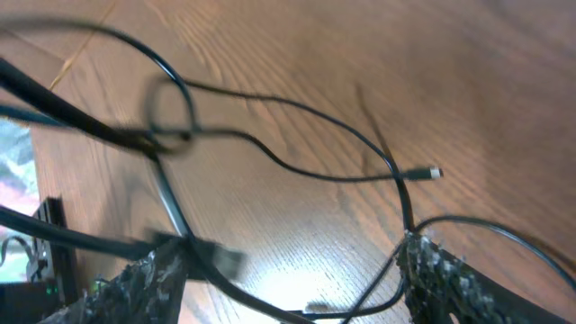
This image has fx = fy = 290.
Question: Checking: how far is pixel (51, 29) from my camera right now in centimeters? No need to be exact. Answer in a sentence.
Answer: Looking through the camera, pixel (51, 29) is about 69 centimetres away.

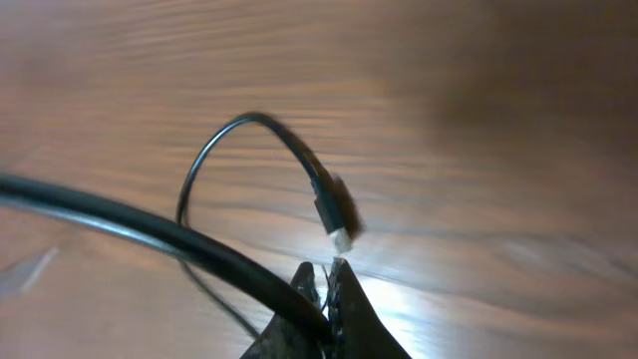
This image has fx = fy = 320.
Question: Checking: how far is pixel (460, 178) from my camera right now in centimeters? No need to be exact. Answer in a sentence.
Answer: Looking through the camera, pixel (460, 178) is about 16 centimetres away.

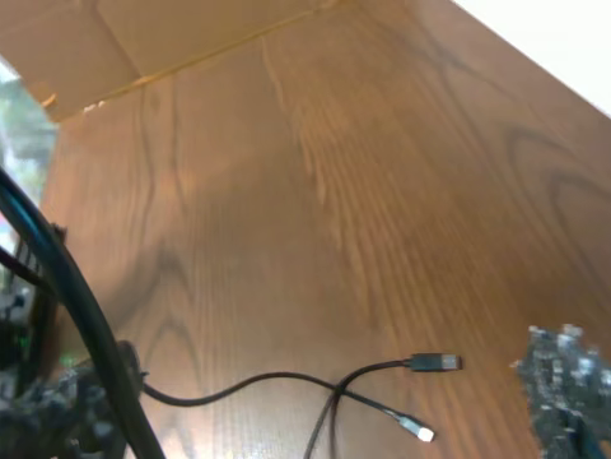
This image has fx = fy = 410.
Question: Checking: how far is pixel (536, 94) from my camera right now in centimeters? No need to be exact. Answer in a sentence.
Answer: Looking through the camera, pixel (536, 94) is about 53 centimetres away.

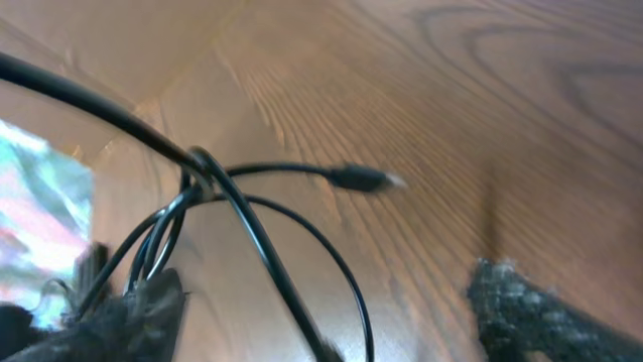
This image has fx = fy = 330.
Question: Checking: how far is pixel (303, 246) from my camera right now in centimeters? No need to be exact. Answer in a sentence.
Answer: Looking through the camera, pixel (303, 246) is about 36 centimetres away.

